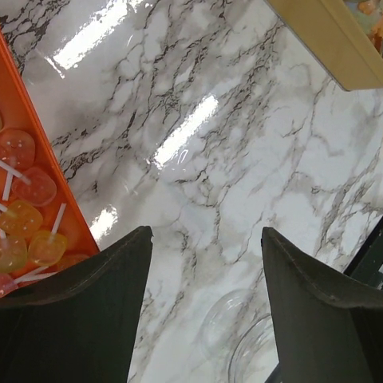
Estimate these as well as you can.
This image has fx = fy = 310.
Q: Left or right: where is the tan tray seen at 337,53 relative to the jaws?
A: Going by the photo, right.
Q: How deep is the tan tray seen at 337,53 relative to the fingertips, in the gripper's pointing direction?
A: 18.6 centimetres in the pointing direction.
